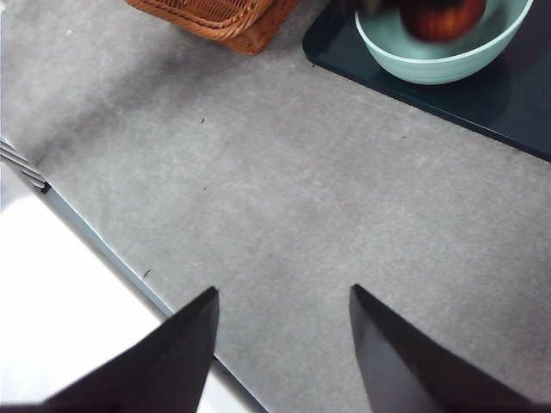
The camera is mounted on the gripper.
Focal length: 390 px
Could you estimate how far the bowl at (448, 60) is from the camera?
1) 26.4 cm 2) 15.1 cm 3) 8.6 cm
Answer:
1) 26.4 cm
Estimate the real-world distance between the bowl at (448, 60) and the spot at pixel (321, 340).
1) 21.2 cm 2) 11.2 cm
Answer:
1) 21.2 cm
Depth check: which is nearer the camera, the spot at pixel (315, 240) or the spot at pixel (34, 274)?
1) the spot at pixel (34, 274) 2) the spot at pixel (315, 240)
Answer:
2) the spot at pixel (315, 240)
closer to camera: the spot at pixel (86, 102) or the spot at pixel (440, 203)?
1) the spot at pixel (86, 102) 2) the spot at pixel (440, 203)
Answer:
2) the spot at pixel (440, 203)
Please tell me the depth of the spot at pixel (234, 263) as seen from the camera.
1) 16.8 cm 2) 32.1 cm
Answer:
2) 32.1 cm
